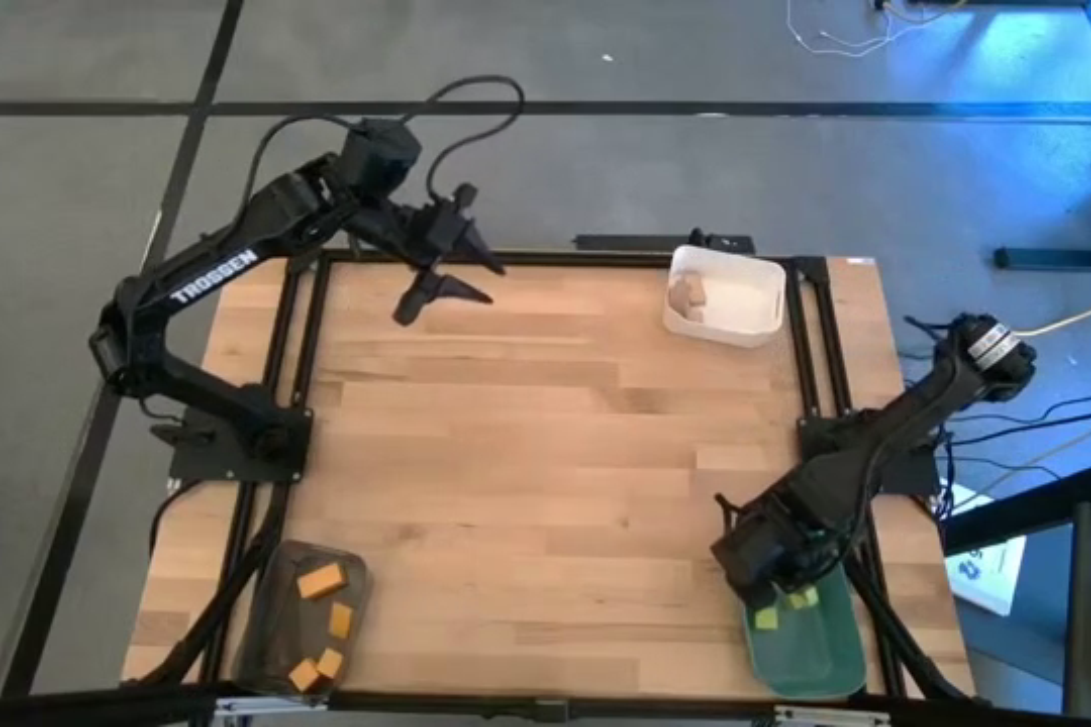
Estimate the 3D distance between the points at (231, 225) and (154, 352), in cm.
15.5
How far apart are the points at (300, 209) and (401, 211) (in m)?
0.115
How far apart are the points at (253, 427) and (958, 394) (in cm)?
86.6
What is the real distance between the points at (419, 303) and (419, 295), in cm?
0.9
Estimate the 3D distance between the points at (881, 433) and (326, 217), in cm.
61.7
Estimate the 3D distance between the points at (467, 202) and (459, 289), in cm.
10.2
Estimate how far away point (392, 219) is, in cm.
71.8
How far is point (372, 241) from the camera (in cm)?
72.6
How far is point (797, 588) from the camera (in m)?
0.813
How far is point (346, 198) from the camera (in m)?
0.671
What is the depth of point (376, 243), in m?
0.727
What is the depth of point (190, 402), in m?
0.796
